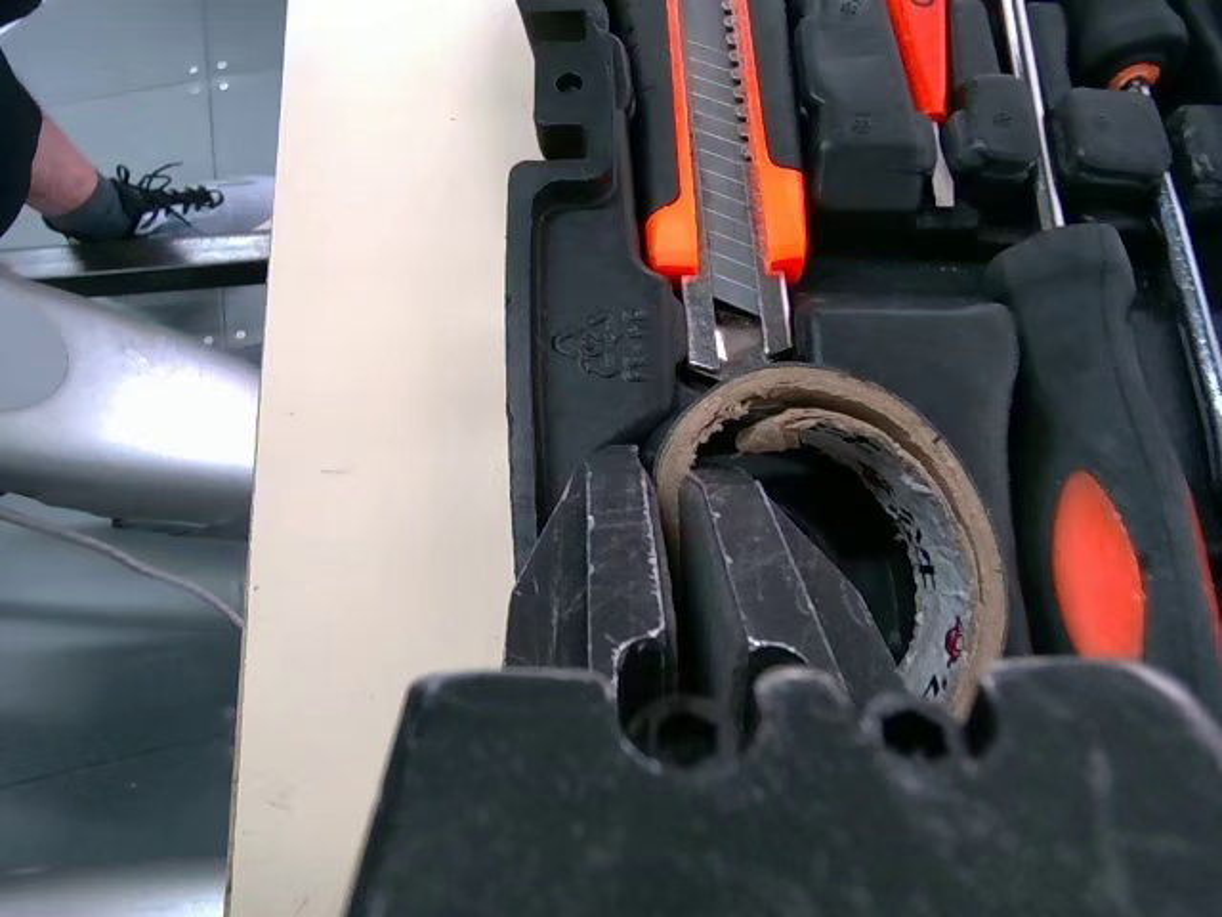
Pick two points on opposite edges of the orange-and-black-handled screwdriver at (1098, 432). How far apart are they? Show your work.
True size ~ 2.2 cm
Opposite edges: (1013, 447), (1159, 423)
Size in the image = sqrt((1159 - 1013)**2 + (447 - 423)**2) = 148 px
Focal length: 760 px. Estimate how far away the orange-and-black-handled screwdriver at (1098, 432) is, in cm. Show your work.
Depth = focal length * true size / size in the image = 760 * 2.2 / 148 = 11.3 cm
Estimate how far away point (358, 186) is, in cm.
16.2
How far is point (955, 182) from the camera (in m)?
0.139
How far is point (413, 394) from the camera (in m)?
0.146
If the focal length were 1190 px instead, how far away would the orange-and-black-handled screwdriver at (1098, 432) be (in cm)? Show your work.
Depth = focal length * true size / size in the image = 1190 * 2.2 / 148 = 17.7 cm
